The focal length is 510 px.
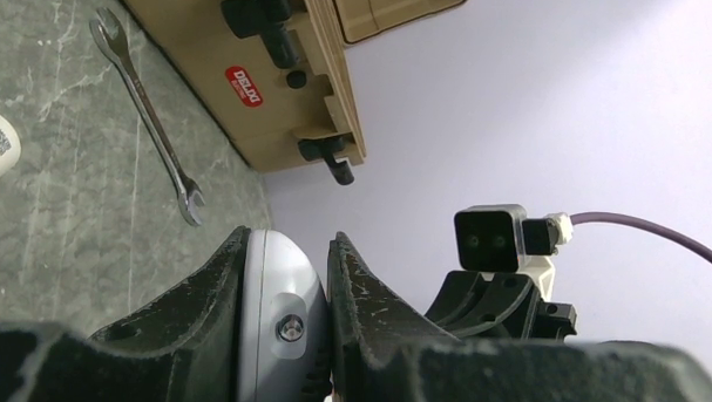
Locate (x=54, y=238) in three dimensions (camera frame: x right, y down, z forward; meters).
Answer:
(-0.190, 0.024, 0.304)

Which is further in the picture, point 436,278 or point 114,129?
point 436,278

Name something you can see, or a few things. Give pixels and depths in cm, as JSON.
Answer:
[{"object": "remote", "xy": [284, 306], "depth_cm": 10.8}]

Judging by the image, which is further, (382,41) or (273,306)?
(382,41)

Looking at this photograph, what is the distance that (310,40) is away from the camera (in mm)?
508

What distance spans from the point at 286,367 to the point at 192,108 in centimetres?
53.8

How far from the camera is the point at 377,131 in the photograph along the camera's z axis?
85.9 centimetres

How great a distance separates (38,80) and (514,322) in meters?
0.334

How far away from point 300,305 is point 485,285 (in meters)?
0.215

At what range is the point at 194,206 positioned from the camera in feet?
1.722

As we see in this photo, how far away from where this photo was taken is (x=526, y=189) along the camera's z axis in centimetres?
83.6

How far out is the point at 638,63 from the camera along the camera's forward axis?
0.833m

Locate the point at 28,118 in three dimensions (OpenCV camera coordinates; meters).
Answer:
(-0.208, -0.052, 0.302)

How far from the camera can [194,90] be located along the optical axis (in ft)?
1.979

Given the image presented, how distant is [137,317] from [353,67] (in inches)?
32.67

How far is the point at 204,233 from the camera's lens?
0.541 m

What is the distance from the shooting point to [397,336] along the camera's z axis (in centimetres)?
7.8

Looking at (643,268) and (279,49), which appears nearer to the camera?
(279,49)
